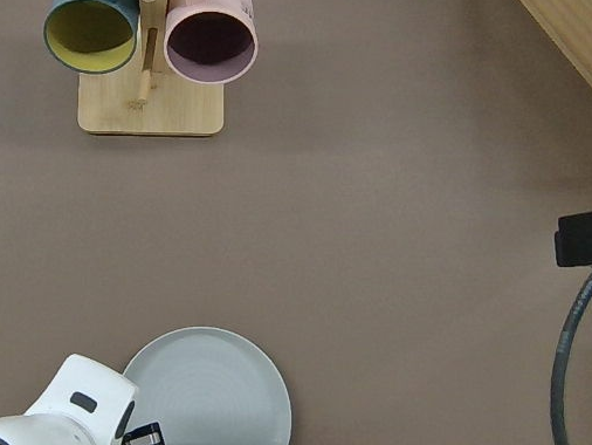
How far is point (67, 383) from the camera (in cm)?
64.2
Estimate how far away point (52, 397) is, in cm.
63.8
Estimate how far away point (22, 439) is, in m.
0.514
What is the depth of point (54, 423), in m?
0.600
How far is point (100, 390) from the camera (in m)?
0.637
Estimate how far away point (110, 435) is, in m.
0.624
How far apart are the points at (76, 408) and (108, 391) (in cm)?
2.7
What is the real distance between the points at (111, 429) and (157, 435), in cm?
12.2
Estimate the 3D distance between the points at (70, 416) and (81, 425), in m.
0.014
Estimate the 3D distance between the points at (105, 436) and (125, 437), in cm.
10.3
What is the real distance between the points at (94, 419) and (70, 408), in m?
0.021
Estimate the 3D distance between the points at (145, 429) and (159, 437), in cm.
1.6
